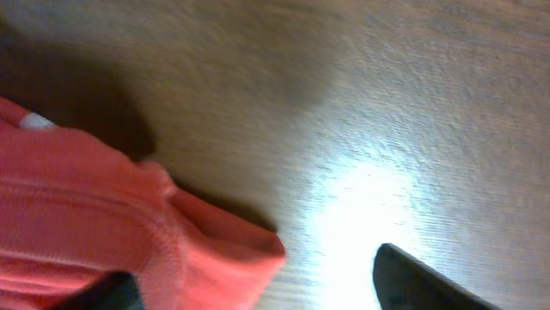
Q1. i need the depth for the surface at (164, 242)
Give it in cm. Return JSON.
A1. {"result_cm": 10.1}

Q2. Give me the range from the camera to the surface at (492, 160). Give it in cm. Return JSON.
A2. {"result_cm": 13.3}

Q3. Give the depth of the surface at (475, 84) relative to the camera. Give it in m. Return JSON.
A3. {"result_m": 0.114}

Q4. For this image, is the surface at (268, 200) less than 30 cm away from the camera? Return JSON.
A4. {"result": true}

